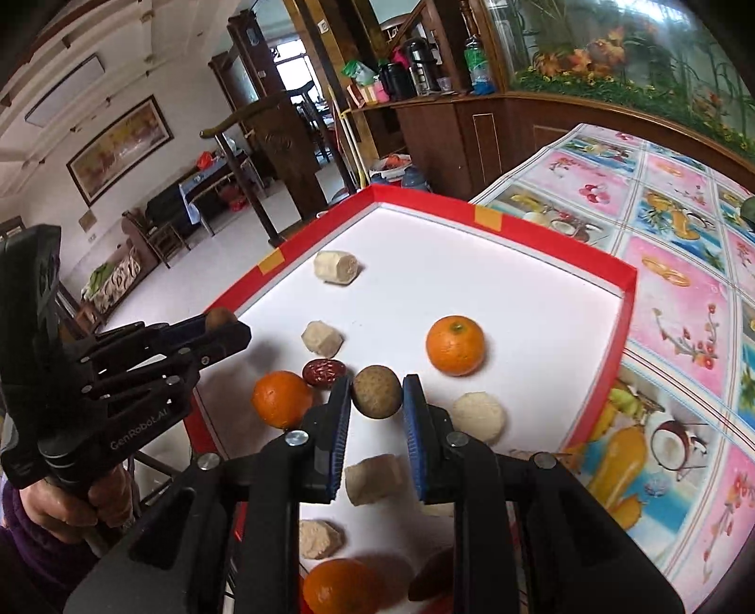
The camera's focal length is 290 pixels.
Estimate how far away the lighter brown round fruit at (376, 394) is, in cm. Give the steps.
Actual size ≈ 2.2 cm
Opposite edges: (376, 365), (376, 419)
Size in pixels = 419 − 365 = 54 px
Distance from the camera = focal length × actual size ÷ size in pixels = 290 × 2.2 ÷ 54 = 11.8 cm
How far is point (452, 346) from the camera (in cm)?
14.0
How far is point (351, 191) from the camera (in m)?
1.11
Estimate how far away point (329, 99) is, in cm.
166.1
